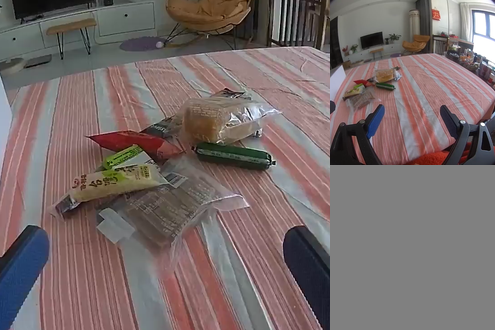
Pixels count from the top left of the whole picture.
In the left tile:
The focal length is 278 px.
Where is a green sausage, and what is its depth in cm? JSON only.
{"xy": [234, 155], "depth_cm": 33.7}
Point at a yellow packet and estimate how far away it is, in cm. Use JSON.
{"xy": [118, 186], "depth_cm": 28.2}
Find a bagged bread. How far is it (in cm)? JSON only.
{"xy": [220, 117], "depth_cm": 32.0}
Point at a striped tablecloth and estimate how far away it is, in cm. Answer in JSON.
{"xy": [318, 143], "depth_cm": 37.3}
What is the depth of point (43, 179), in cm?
34.6
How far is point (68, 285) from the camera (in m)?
0.224
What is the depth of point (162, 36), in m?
2.609
